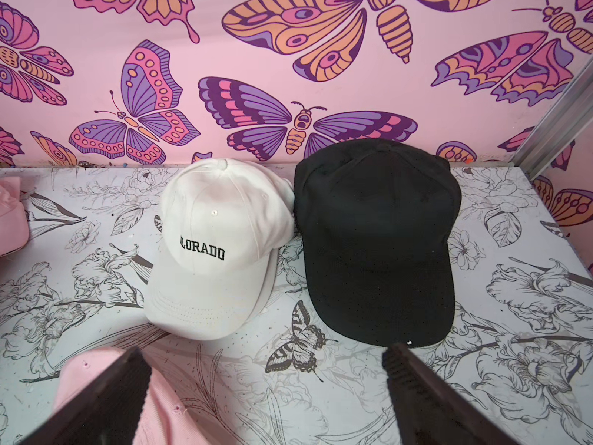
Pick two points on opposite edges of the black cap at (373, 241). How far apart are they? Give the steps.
Actual size ~ 17.5 cm
Opposite edges: (303, 239), (446, 244)
Apparent size = sqrt((446 - 303)**2 + (244 - 239)**2) = 143 px
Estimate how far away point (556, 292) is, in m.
0.309
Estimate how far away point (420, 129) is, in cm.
43.6
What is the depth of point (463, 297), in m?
0.318
